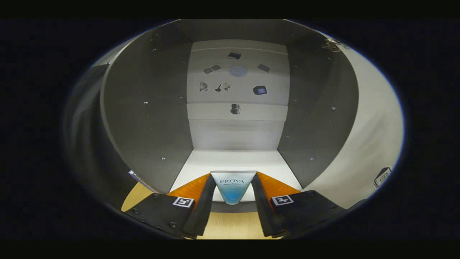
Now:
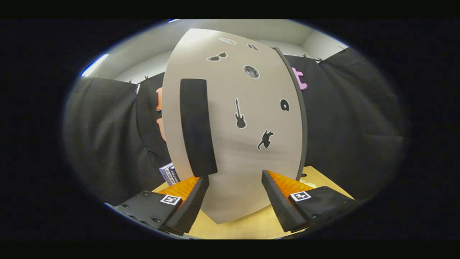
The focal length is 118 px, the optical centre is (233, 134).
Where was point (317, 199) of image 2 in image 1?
on the gripper
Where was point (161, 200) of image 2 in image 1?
on the gripper
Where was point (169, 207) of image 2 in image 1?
on the gripper
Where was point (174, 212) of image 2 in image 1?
on the gripper
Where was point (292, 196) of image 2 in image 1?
on the gripper
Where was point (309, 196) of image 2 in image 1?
on the gripper
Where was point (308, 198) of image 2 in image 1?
on the gripper
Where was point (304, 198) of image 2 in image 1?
on the gripper
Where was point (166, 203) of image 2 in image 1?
on the gripper
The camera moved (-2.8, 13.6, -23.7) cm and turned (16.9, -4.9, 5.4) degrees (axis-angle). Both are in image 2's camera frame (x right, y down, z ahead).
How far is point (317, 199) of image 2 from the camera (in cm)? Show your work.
In image 1: it moves with the camera, so can't triangulate
Depth ≈ 6.0 cm
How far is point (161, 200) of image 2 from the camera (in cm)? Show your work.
In image 1: it moves with the camera, so can't triangulate
Depth ≈ 6.5 cm
